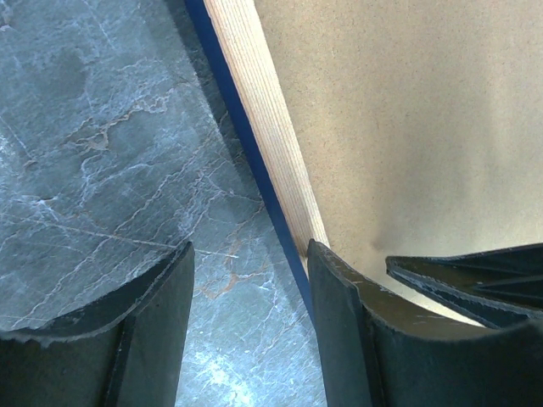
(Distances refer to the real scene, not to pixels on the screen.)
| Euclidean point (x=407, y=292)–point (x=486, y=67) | 12.4 cm |
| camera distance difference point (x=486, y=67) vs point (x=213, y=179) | 3.3 cm |
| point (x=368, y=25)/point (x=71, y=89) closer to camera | point (x=71, y=89) |
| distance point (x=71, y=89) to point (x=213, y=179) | 5.8 cm |
